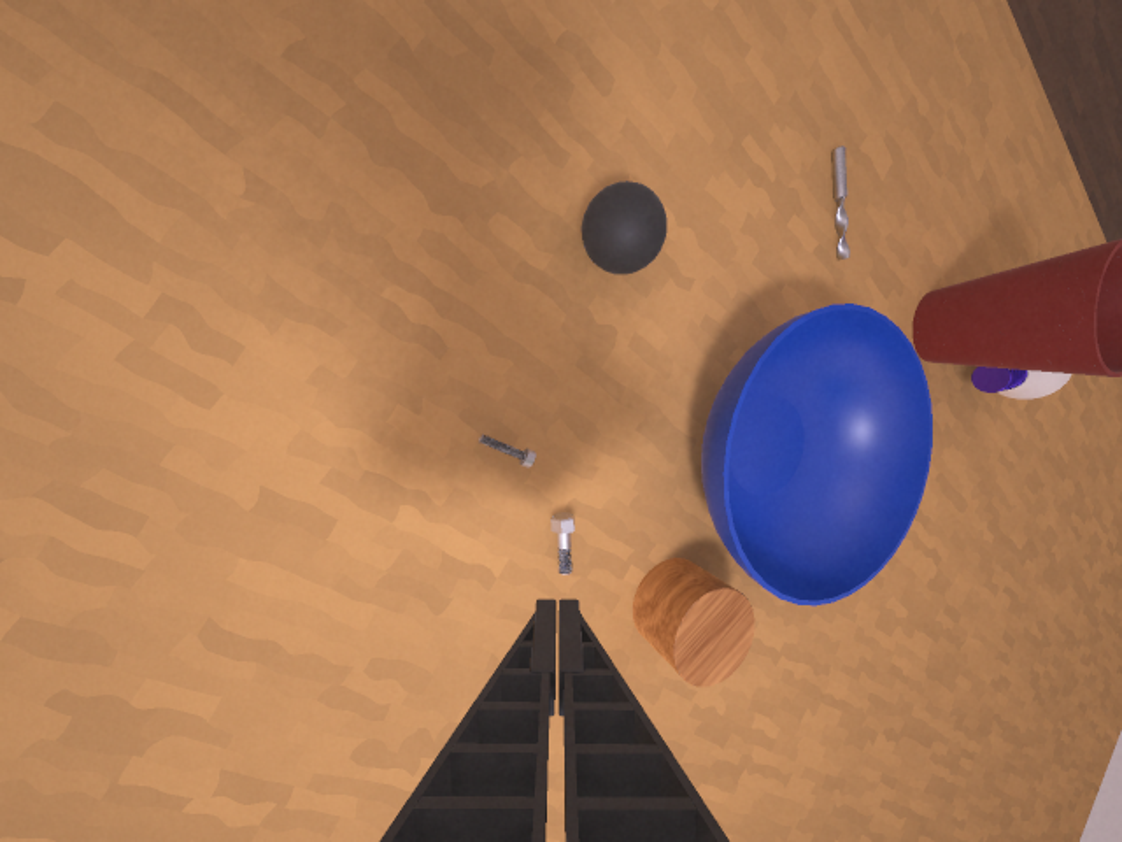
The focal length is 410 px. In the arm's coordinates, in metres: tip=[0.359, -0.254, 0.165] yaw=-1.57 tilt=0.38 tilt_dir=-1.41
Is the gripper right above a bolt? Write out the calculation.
Bolt: pixel (563, 539)
Where the gripper would land: (501, 535)
Offset right in the image ≈ 0.033 m
Offset up in the image ≈ -0.003 m
Image right, in the arm's axes = (cos(yaw), sin(yaw)) = (cos(-1.57), sin(-1.57)) = (0.001, -1.000)
Image up, in the arm's axes = (-sin(yaw), cos(yaw)) = (1.000, 0.001)
Move = offset right × image right + offset up × image up = 0.033 × (0.001, -1.000) + (-0.003) × (1.000, 0.001) = (-0.003, -0.033) m
New position = tip + move = (0.359, -0.254) + (-0.003, -0.033) = (0.356, -0.287) m
Length of the move = √((-0.003)² + (-0.033)²) = 0.033 m
Lined up (within 0.02 m)? 0.033 ≥ 0.02, so no
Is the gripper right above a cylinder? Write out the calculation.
Cylinder: pixel (693, 621)
Where the gripper would land: (501, 535)
Offset right in the image ≈ 0.096 m
Offset up in the image ≈ -0.045 m
Image right, in the arm's axes = (cos(yaw), sin(yaw)) = (cos(-1.57), sin(-1.57)) = (0.001, -1.000)
Image up, in the arm's axes = (-sin(yaw), cos(yaw)) = (1.000, 0.001)
Move = offset right × image right + offset up × image up = 0.096 × (0.001, -1.000) + (-0.045) × (1.000, 0.001) = (-0.045, -0.096) m
New position = tip + move = (0.359, -0.254) + (-0.045, -0.096) = (0.314, -0.350) m
Length of the move = √((-0.045)² + (-0.096)²) = 0.106 m
Lined up (within 0.02 m)? 0.106 ≥ 0.02, so no
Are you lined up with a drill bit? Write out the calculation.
Drill bit: pixel (840, 197)
Where the gripper would land: (501, 535)
Offset right in the image ≈ 0.237 m
Offset up in the image ≈ 0.212 m
Image right, in the arm's axes = (cos(yaw), sin(yaw)) = (cos(-1.57), sin(-1.57)) = (0.001, -1.000)
Image up, in the arm's axes = (-sin(yaw), cos(yaw)) = (1.000, 0.001)
Move = offset right × image right + offset up × image up = 0.237 × (0.001, -1.000) + 0.212 × (1.000, 0.001) = (0.212, -0.237) m
New position = tip + move = (0.359, -0.254) + (0.212, -0.237) = (0.571, -0.491) m
Length of the move = √(0.212² + (-0.237)²) = 0.318 m
Lined up (within 0.02 m)? 0.318 ≥ 0.02, so no
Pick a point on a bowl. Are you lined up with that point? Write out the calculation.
Bowl: pixel (819, 453)
Where the gripper would land: (501, 535)
Offset right in the image ≈ 0.235 m
Offset up in the image ≈ 0.033 m
Image right, in the arm's axes = (cos(yaw), sin(yaw)) = (cos(-1.57), sin(-1.57)) = (0.001, -1.000)
Image up, in the arm's axes = (-sin(yaw), cos(yaw)) = (1.000, 0.001)
Move = offset right × image right + offset up × image up = 0.235 × (0.001, -1.000) + 0.033 × (1.000, 0.001) = (0.033, -0.235) m
New position = tip + move = (0.359, -0.254) + (0.033, -0.235) = (0.392, -0.489) m
Length of the move = √(0.033² + (-0.235)²) = 0.237 m
Lined up (within 0.02 m)? 0.237 ≥ 0.02, so no
